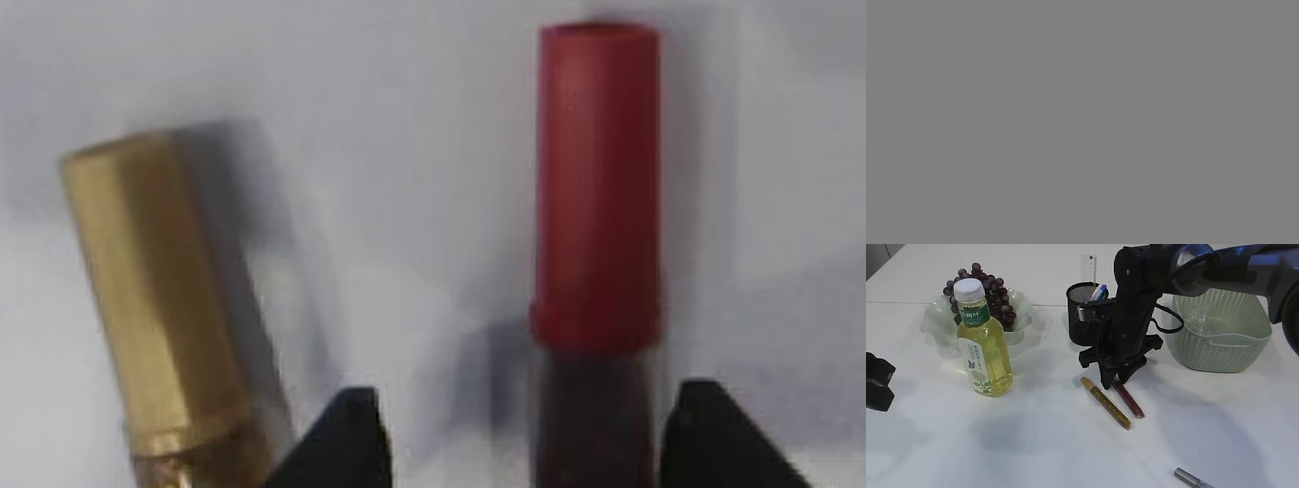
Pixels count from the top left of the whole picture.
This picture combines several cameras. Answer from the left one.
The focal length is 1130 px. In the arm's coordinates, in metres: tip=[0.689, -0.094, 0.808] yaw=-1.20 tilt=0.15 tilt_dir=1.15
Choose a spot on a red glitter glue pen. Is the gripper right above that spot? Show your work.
Red glitter glue pen: at (594, 364)
Where the gripper would land: (518, 417)
Offset right in the image ≈ 0.008 m
Offset up in the image ≈ 0.010 m
Image right, in the arm's axes = (cos(yaw), sin(yaw)) = (cos(-1.20), sin(-1.20)) = (0.362, -0.932)
Image up, in the arm's axes = (-sin(yaw), cos(yaw)) = (0.932, 0.362)
Move = offset right * image right + offset up * image up = 0.008 * (0.362, -0.932) + 0.010 * (0.932, 0.362) = (0.012, -0.004) m
Goal = tip + move = (0.689, -0.094) + (0.012, -0.004) = (0.701, -0.098) m
Length of the move = sqrt(0.012^2 + (-0.004)^2) = 0.013 m
Lined up (within 0.02 m)? 0.013 < 0.02, so yes
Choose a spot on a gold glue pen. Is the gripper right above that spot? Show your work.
Gold glue pen: at (174, 339)
Where the gripper would land: (518, 417)
Offset right in the image ≈ -0.036 m
Offset up in the image ≈ 0.009 m
Image right, in the arm's axes = (cos(yaw), sin(yaw)) = (cos(-1.20), sin(-1.20)) = (0.362, -0.932)
Image up, in the arm's axes = (-sin(yaw), cos(yaw)) = (0.932, 0.362)
Move = offset right * image right + offset up * image up = -0.036 * (0.362, -0.932) + 0.009 * (0.932, 0.362) = (-0.005, 0.037) m
Goal = tip + move = (0.689, -0.094) + (-0.005, 0.037) = (0.684, -0.057) m
Length of the move = sqrt((-0.005)^2 + 0.037^2) = 0.037 m
Lined up (within 0.02 m)? 0.037 >= 0.02, so no
